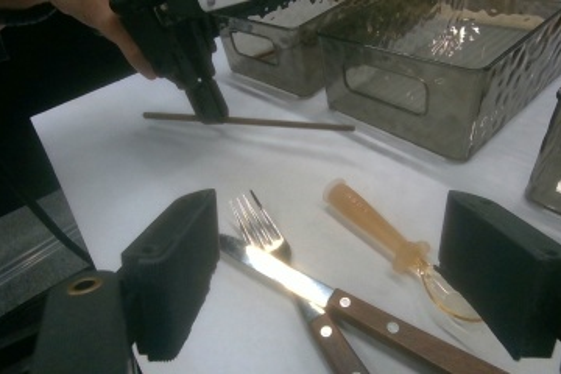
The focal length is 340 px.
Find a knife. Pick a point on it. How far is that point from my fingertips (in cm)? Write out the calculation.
Where the fingertips would meet: at (325, 206), depth ≈ 11.2 cm
Knife: at (338, 303), depth ≈ 18.4 cm
Forward = object depth - fingertip depth = 18.4 - 11.2 = 7.2 cm
Right of the fingertips ≈ 1.3 cm
Down from the fingertips ≈ 5.7 cm
Distance = √(forward² + right² + down²) = √(7.2² + 1.3² + 5.7²) = 9.3 cm
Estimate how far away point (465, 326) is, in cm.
17.6
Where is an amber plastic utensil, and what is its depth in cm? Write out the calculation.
Position in the image: (407, 251)
Edges: (392, 266), (414, 241)
Size in the image = √((414 - 392)² + (266 - 241)²) = 33 px
Real size ≈ 2.1 cm
Distance from the camera = focal length × real size / size in the image = 340 × 2.1 / 33 = 21.6 cm
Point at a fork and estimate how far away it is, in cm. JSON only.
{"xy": [264, 237], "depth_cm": 24.2}
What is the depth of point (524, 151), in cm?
25.6
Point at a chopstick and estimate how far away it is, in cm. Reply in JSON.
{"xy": [148, 114], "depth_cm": 39.7}
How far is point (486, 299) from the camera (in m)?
0.08
